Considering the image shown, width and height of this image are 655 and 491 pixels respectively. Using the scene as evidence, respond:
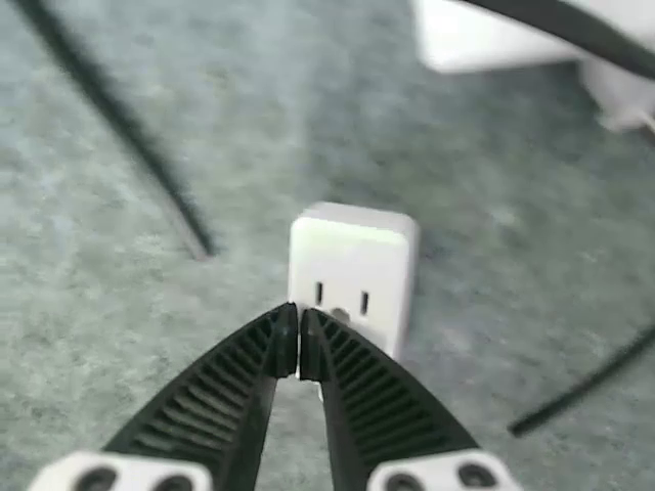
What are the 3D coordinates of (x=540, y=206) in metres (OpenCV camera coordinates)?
(0.057, -0.011, 0.130)

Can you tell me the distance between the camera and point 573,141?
0.124 metres

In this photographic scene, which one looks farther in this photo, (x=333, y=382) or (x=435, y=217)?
(x=435, y=217)

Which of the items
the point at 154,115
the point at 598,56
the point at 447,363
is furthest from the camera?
the point at 447,363

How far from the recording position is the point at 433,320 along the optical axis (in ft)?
0.462

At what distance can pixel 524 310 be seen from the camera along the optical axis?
5.47 inches

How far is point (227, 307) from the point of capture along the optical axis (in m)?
0.141

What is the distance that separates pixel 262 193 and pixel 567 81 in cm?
8.6

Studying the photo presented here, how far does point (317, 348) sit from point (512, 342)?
0.214ft

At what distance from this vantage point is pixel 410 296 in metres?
0.131

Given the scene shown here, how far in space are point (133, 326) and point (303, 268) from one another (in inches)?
2.44

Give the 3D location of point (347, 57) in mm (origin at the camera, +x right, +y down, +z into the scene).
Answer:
(3, -49, 119)

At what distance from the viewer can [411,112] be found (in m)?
0.123

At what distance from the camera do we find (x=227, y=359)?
10.1 cm

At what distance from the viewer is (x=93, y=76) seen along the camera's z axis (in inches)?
4.78

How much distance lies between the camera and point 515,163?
126mm

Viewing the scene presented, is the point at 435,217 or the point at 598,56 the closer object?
the point at 598,56

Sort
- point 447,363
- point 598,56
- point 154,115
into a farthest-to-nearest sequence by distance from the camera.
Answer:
1. point 447,363
2. point 154,115
3. point 598,56

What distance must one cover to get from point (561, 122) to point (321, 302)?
8.0 cm

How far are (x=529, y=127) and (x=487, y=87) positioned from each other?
0.016 m

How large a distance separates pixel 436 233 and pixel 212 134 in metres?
0.068

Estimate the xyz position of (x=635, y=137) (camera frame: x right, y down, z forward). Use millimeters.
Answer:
(79, -29, 124)
